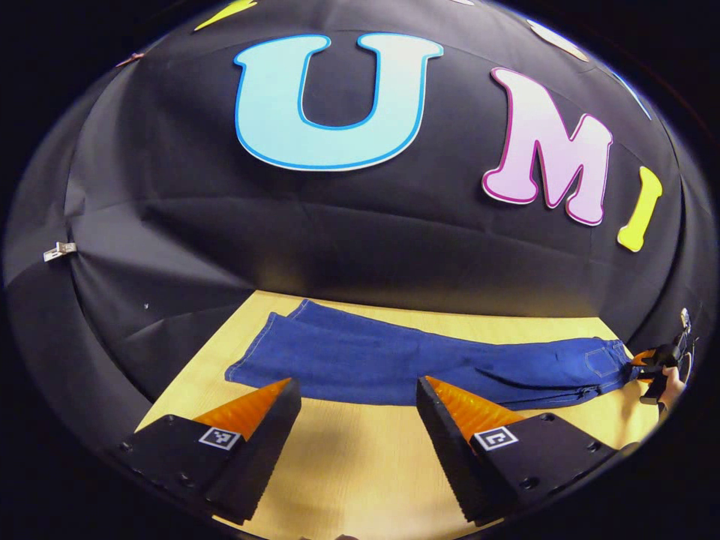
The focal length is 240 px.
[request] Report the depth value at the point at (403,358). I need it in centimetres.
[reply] Approx. 40.9 centimetres.
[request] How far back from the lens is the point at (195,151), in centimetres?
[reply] Approx. 30.6 centimetres.
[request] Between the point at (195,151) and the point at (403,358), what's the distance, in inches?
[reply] Approx. 22.8 inches.
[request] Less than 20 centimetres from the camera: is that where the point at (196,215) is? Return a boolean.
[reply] False
